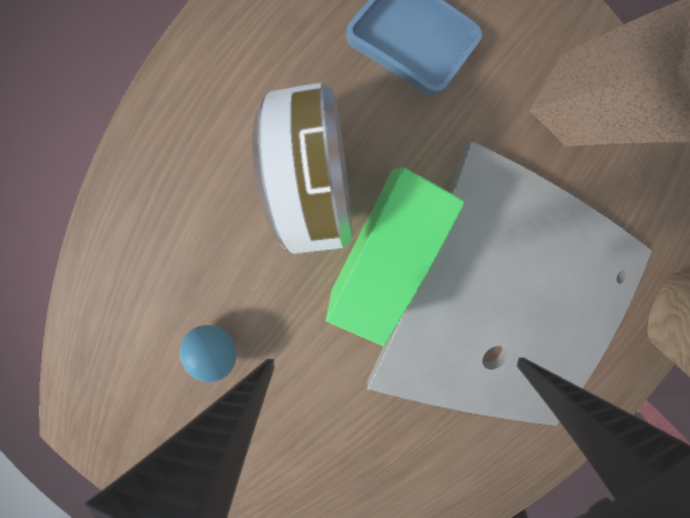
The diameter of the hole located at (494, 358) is 2.1 centimeters.
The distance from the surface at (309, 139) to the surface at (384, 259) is 7.3 centimeters.
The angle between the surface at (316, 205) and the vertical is 67 degrees.
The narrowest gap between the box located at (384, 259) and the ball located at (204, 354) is 8.0 centimeters.
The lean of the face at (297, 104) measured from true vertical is 51 degrees.
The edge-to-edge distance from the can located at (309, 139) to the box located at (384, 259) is 0.7 centimeters.
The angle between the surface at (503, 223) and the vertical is 90 degrees.
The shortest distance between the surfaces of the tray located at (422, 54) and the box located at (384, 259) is 5.5 centimeters.
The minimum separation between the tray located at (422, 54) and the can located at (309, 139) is 4.5 centimeters.
